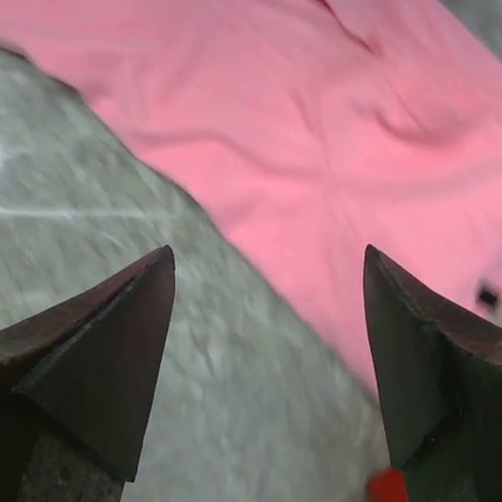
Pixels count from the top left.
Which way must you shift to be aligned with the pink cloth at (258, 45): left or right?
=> Left.
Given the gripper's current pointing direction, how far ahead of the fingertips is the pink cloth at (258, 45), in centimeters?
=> 20.7 cm.
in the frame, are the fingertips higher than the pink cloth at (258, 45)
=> No.
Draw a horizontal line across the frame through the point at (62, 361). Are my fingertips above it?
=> Yes.
